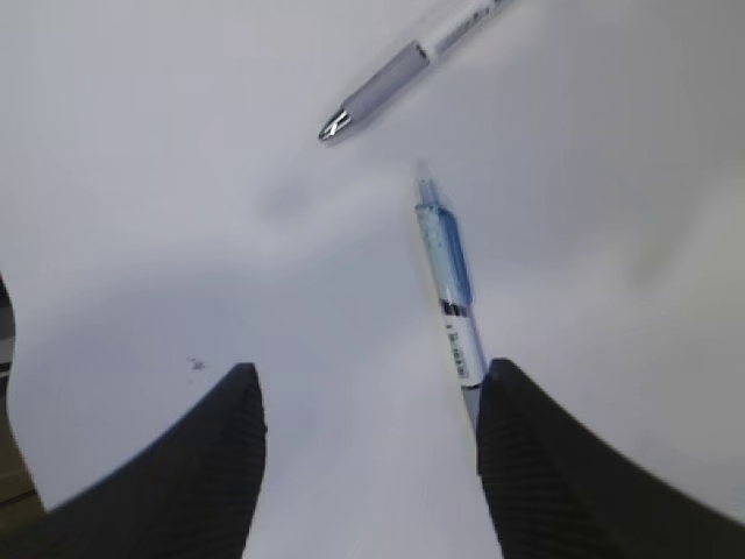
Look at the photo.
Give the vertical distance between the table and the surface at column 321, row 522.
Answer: 0.0 centimeters
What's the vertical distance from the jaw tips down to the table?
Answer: 14.1 centimeters
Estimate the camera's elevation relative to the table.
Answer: 25.7 centimeters
